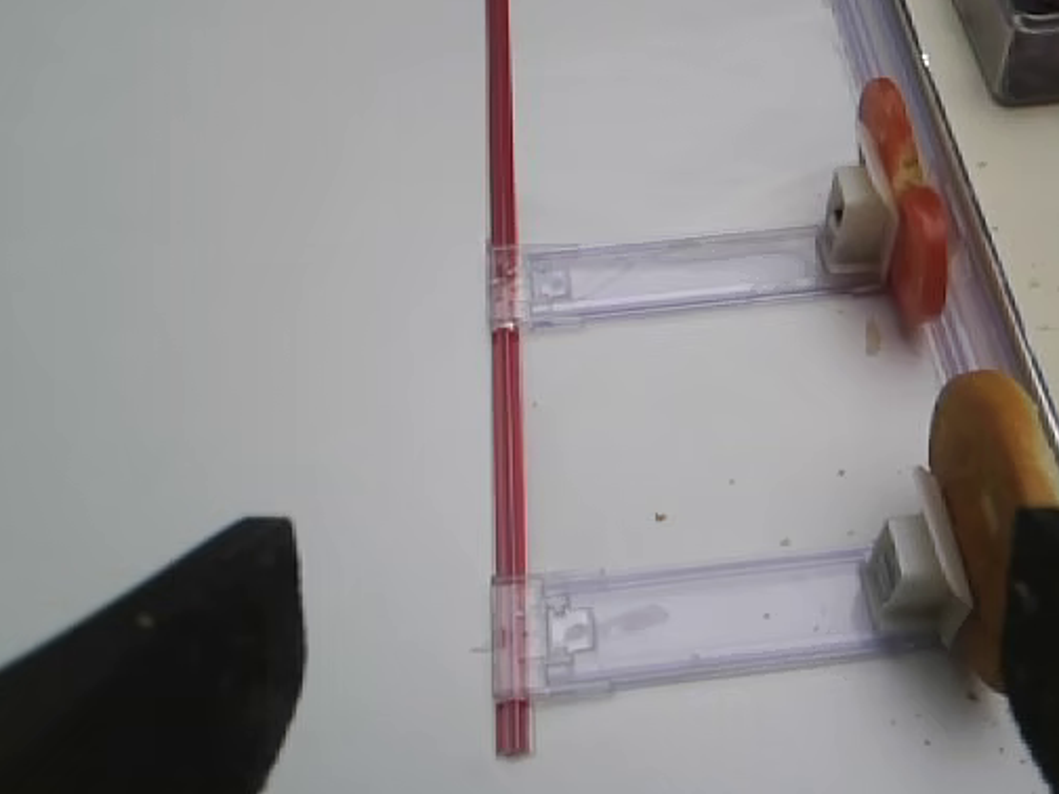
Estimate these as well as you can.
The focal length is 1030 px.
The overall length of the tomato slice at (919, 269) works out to 4.9 centimeters.
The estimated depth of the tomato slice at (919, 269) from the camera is 35.2 centimeters.
